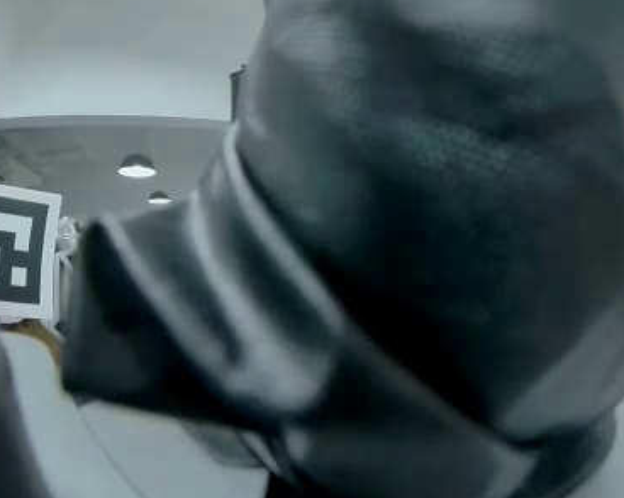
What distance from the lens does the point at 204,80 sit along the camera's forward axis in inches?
79.98

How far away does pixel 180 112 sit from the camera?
6.521 feet

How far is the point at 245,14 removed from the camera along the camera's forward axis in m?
2.02

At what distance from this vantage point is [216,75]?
6.788 feet

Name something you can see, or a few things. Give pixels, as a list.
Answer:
- umbrella (470,148)
